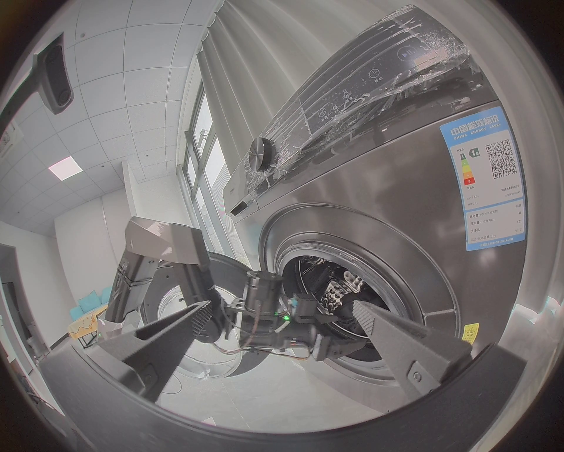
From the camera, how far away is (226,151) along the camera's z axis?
3.697 ft

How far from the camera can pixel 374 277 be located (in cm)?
17.3

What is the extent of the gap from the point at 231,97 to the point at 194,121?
74.86 inches

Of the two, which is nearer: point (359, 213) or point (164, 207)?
point (359, 213)

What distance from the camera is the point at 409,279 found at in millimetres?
136

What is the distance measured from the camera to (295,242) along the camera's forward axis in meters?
0.277

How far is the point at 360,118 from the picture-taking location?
0.371 feet

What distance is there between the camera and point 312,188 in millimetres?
195

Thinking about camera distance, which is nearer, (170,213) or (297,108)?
(297,108)

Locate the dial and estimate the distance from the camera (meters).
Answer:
[259,155], 0.235 meters

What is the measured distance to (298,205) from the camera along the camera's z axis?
0.749 ft

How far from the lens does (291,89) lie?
0.592 metres

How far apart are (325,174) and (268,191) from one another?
0.392ft

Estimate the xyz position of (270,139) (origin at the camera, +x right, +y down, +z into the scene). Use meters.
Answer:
(-0.017, -0.137, 0.222)

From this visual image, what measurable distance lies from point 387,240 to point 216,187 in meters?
2.489

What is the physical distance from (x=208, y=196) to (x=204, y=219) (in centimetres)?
107.4

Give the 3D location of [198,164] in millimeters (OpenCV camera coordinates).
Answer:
(-1490, -1088, 2423)
